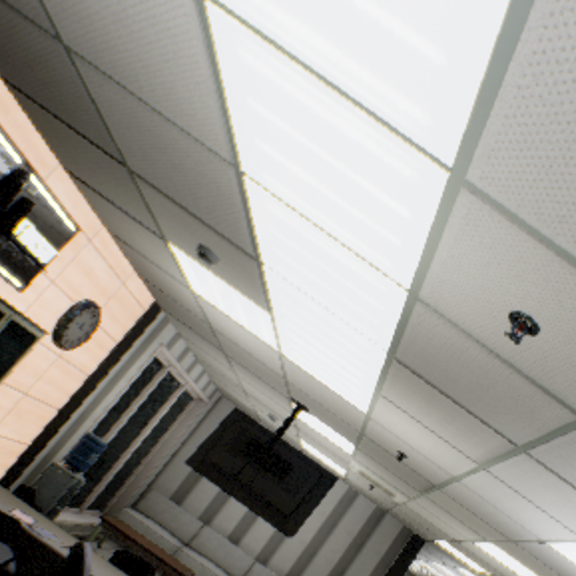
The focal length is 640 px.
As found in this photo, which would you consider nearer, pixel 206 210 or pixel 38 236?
pixel 206 210

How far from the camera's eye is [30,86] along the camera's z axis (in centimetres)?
444

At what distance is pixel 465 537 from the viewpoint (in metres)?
8.04

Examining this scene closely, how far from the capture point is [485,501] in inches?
214

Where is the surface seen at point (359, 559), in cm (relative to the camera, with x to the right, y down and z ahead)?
(135, 525, 1163)

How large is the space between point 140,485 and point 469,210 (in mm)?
11018

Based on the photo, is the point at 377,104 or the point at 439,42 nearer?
the point at 439,42

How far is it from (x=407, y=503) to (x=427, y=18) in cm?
824

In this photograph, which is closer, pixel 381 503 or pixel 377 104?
pixel 377 104

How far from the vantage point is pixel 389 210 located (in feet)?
8.30

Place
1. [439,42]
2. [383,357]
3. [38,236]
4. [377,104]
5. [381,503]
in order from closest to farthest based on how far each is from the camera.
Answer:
[439,42]
[377,104]
[383,357]
[38,236]
[381,503]

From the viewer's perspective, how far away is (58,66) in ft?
12.5

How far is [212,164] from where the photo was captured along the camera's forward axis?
11.2ft

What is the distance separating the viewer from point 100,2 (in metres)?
2.90

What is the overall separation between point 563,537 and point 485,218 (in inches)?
147

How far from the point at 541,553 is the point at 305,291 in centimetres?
387

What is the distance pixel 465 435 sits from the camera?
13.8 ft

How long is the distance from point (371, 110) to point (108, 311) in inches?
231

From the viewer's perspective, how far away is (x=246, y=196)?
11.5 ft

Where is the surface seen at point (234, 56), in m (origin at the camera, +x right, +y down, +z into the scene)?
(-0.15, -0.76, 2.49)

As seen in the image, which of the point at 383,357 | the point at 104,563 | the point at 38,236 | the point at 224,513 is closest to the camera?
the point at 383,357

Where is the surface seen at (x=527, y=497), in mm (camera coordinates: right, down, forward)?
(1800, 1565, 4405)

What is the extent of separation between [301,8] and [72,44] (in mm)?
1759
